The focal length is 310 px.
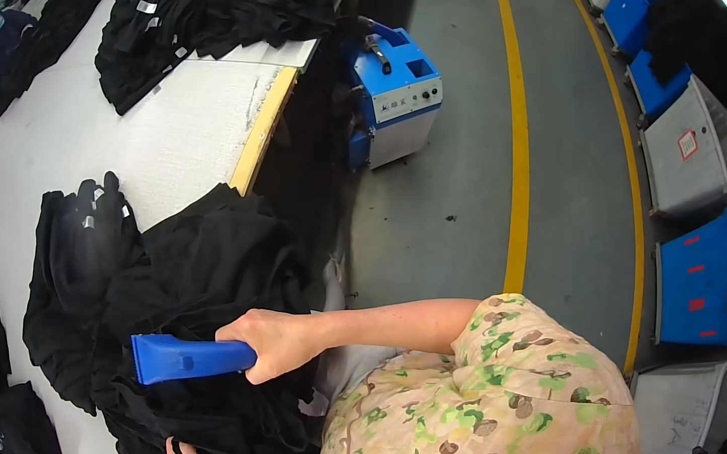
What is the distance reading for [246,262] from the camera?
411 millimetres

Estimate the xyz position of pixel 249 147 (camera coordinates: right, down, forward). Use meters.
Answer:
(-0.222, -0.154, 0.560)

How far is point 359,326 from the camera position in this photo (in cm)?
32.2

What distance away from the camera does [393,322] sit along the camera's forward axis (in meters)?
0.34

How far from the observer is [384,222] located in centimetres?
135.9

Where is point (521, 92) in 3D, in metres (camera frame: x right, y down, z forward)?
(1.012, -0.841, 1.644)

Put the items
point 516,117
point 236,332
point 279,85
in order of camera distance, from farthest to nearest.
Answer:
point 516,117 → point 279,85 → point 236,332

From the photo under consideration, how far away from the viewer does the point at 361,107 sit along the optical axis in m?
1.04

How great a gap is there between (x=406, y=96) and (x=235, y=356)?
913mm

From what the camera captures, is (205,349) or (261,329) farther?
(261,329)

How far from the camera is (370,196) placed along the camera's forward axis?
1394 mm

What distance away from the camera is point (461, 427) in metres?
0.19

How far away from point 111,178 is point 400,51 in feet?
3.19

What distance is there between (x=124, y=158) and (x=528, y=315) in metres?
0.83

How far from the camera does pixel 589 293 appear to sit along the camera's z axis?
4.098 ft

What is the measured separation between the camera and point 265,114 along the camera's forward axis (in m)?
0.58

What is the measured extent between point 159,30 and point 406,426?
2.977 ft

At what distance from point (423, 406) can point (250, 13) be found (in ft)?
2.62

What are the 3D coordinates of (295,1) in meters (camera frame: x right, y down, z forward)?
(-0.154, -0.513, 0.555)

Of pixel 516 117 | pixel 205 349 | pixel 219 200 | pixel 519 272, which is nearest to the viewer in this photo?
pixel 205 349

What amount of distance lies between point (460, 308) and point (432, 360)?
11.8 centimetres

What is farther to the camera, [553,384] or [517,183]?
[517,183]
